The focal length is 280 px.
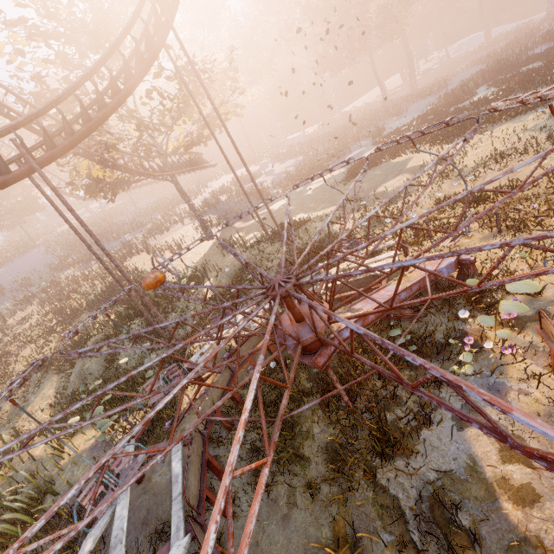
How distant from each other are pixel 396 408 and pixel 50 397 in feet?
56.3

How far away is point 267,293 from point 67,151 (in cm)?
1127

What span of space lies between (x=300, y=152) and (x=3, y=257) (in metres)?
52.5

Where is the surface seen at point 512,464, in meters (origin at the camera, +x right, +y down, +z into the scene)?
(3.40, 2.70, 3.99)

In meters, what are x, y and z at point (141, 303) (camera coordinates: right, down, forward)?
(-7.40, 1.44, 15.13)

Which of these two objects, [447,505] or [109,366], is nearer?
[447,505]

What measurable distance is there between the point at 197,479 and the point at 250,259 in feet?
40.4

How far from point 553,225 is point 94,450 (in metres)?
15.6

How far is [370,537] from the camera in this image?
4137 millimetres

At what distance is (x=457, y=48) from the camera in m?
78.6

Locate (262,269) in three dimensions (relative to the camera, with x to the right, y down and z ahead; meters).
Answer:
(-0.75, -0.39, 14.60)

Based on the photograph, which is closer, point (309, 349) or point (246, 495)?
point (309, 349)

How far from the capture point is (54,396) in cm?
1469

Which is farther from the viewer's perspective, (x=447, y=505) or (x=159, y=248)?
(x=159, y=248)

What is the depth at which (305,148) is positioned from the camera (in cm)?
4216

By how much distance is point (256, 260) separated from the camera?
52.5 feet

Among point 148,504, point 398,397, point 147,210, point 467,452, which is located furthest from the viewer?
point 147,210

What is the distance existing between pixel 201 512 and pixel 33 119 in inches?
493

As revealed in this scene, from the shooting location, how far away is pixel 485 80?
28.9 m

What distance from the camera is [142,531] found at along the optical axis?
20.2ft

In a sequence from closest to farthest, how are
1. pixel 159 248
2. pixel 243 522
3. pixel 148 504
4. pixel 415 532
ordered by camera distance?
pixel 415 532 < pixel 243 522 < pixel 148 504 < pixel 159 248

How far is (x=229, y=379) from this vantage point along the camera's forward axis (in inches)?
300

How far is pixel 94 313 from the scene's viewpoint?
21.2 feet
